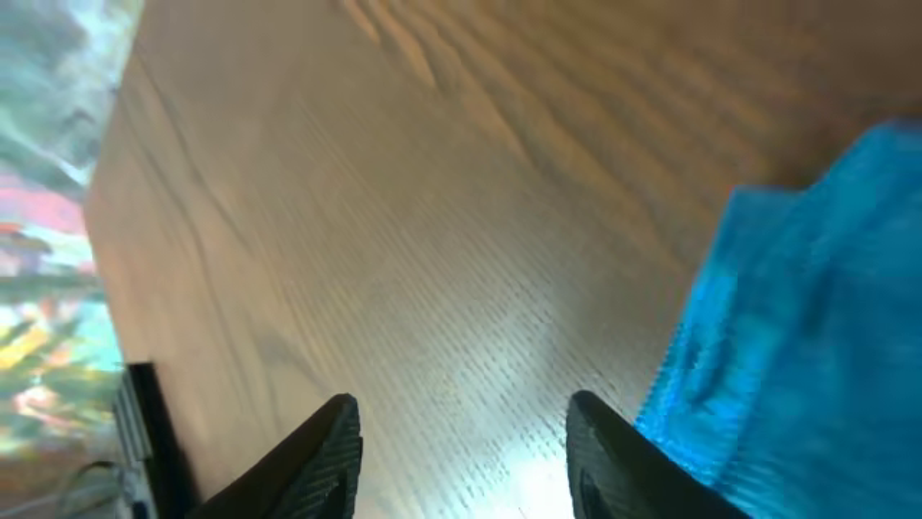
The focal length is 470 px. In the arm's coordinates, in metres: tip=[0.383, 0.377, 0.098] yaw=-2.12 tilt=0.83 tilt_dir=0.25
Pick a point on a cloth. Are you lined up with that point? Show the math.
Cloth: at (807, 289)
Spot straight below the gripper: (625, 376)
Gap right in the image ≈ 0.057 m
Gap up in the image ≈ 0.031 m
Image right, in the arm's axes = (cos(yaw), sin(yaw)) = (cos(-2.12), sin(-2.12)) = (-0.522, -0.853)
Image up, in the arm's axes = (-sin(yaw), cos(yaw)) = (0.853, -0.522)
Move = gap right × image right + gap up × image up = 0.057 × (-0.522, -0.853) + 0.031 × (0.853, -0.522) = (-0.003, -0.065) m
New position = tip + move = (0.383, 0.377) + (-0.003, -0.065) = (0.380, 0.312) m
Length of the move = √((-0.003)² + (-0.065)²) = 0.065 m
Lined up (within 0.02 m)? 0.065 ≥ 0.02, so no
